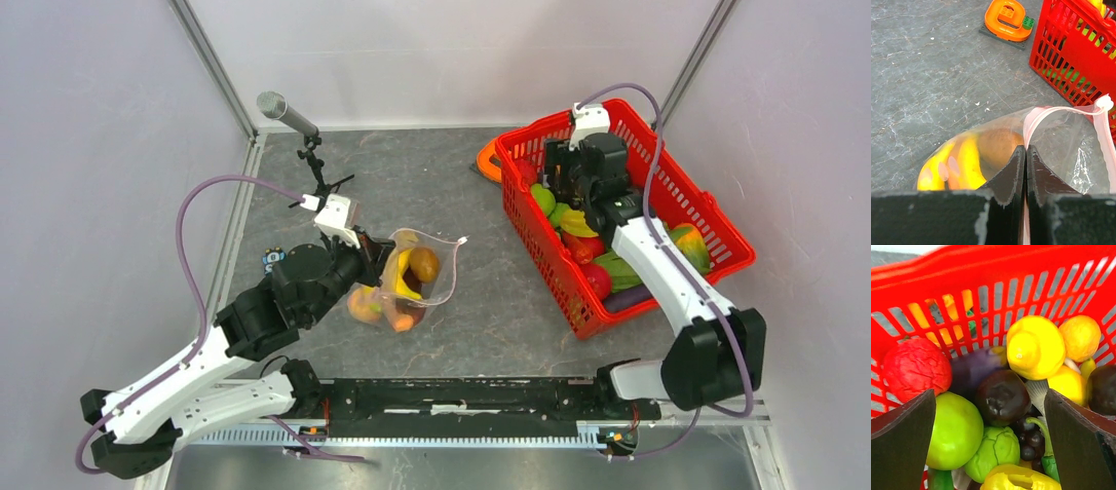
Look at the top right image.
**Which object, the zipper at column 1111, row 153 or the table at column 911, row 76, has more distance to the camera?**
the table

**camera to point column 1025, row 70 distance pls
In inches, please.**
It's roughly 22.0in from the lens.

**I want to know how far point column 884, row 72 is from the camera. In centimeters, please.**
49.6cm from the camera.

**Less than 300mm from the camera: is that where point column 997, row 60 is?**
No.

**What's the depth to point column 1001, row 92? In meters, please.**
Roughly 0.519m.

